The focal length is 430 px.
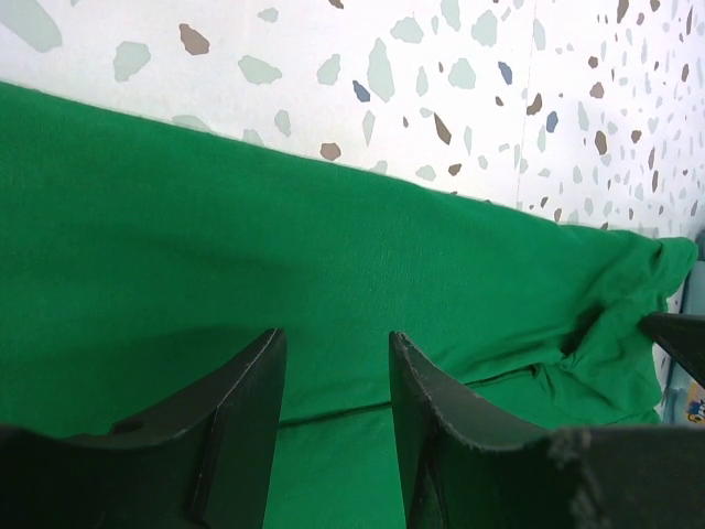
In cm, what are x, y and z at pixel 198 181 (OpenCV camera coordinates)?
(-5.6, -3.0, 14.9)

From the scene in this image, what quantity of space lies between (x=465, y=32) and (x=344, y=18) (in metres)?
0.079

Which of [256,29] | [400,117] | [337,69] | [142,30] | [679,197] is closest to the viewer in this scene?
[142,30]

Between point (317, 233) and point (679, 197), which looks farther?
point (679, 197)

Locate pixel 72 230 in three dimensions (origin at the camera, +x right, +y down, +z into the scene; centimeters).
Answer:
(-8.7, -1.1, 12.9)

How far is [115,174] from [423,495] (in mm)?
126

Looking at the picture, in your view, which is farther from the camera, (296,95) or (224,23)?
(296,95)

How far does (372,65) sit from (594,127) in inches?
8.23

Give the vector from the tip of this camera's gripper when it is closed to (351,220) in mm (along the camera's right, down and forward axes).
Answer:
(5, -45, 42)

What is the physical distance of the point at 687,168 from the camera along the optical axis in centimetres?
43.8

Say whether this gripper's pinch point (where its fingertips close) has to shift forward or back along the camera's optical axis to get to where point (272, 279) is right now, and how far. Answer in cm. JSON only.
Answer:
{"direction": "forward", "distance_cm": 2.2}

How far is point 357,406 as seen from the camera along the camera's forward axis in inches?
7.90

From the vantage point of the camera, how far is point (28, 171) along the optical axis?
0.397 feet

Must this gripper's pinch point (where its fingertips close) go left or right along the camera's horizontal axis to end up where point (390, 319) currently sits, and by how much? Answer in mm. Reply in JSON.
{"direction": "right", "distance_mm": 23}

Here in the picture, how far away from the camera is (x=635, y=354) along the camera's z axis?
33.7cm

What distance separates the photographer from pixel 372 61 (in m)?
0.194

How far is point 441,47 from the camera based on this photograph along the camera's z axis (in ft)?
0.714

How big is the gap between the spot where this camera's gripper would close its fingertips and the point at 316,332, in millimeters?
37

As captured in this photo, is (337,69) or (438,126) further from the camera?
(438,126)

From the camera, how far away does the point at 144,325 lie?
0.472 ft

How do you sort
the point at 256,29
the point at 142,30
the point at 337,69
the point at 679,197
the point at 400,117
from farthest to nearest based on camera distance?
1. the point at 679,197
2. the point at 400,117
3. the point at 337,69
4. the point at 256,29
5. the point at 142,30

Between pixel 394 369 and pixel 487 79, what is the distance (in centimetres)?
19.1

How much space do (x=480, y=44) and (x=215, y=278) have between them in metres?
0.191

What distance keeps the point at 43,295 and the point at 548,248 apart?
0.859 ft

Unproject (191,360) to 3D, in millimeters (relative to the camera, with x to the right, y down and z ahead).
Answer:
(-61, 33, 154)

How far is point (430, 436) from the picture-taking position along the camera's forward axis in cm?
7.2

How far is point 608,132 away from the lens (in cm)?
33.0
